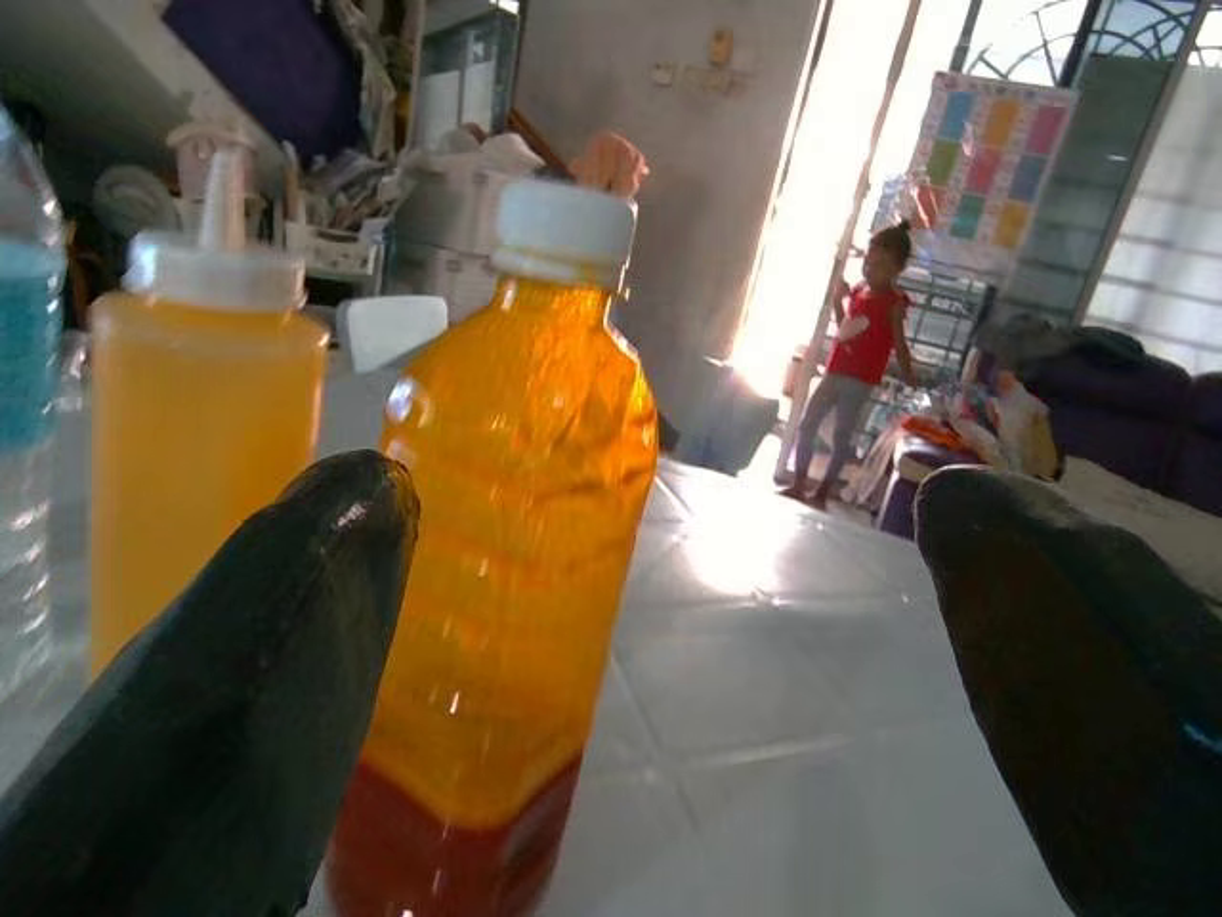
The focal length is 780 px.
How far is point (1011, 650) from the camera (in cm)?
8.0
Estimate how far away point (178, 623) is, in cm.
6.3
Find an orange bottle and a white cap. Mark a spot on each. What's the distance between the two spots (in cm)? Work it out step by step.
Orange bottle: at (520, 421), depth ≈ 14.8 cm
White cap: at (562, 234), depth ≈ 15.5 cm
Gap across the image ≈ 3.8 cm
Depth gap = 15.5 - 14.8 = 0.7 cm
Total distance = sqrt(gap across the image^2 + depth gap^2) = sqrt(3.8^2 + 0.7^2) = 3.9 cm
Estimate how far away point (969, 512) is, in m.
0.089
